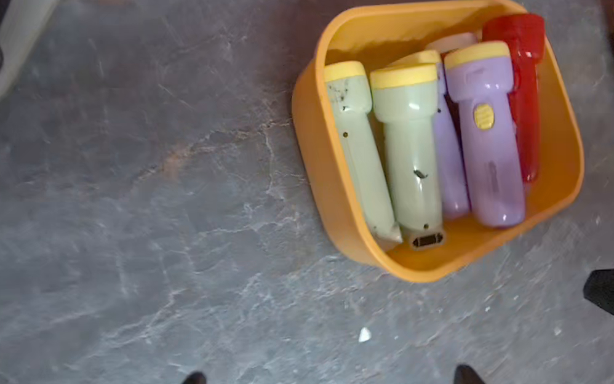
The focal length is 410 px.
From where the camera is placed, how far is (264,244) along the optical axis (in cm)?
27.3

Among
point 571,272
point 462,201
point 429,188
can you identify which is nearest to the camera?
point 429,188

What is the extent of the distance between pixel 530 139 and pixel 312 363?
0.712ft

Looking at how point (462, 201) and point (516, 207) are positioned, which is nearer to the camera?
point (516, 207)

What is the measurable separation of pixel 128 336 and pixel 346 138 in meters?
0.163

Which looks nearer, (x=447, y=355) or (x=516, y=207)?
(x=516, y=207)

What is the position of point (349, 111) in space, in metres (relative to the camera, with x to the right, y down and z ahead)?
(0.028, -0.049, 0.263)

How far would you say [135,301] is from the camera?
0.237m

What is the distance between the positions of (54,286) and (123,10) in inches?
5.97

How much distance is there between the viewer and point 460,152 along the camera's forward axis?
30.3 cm

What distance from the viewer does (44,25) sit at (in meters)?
0.232

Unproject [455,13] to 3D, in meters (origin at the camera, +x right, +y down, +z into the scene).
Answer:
(0.114, -0.128, 0.300)

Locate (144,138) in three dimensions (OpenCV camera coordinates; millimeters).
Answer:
(-95, -31, 249)

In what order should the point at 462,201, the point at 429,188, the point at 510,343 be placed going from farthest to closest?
the point at 510,343
the point at 462,201
the point at 429,188

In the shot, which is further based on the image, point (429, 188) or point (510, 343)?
point (510, 343)

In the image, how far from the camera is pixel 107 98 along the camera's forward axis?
243 millimetres

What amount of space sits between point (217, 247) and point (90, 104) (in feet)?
0.345

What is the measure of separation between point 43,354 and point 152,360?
51mm

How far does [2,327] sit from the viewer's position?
21.2 centimetres

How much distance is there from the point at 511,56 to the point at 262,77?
0.187m

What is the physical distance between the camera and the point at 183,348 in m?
0.245

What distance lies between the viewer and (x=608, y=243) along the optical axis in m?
0.449

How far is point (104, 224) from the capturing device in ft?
0.771
